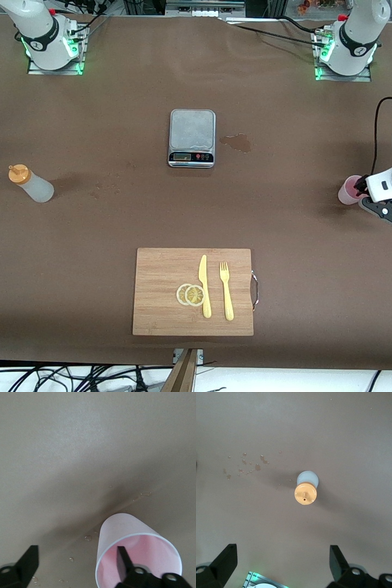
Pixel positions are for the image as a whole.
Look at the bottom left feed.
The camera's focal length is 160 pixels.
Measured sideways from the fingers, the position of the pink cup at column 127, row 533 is 4 cm right.
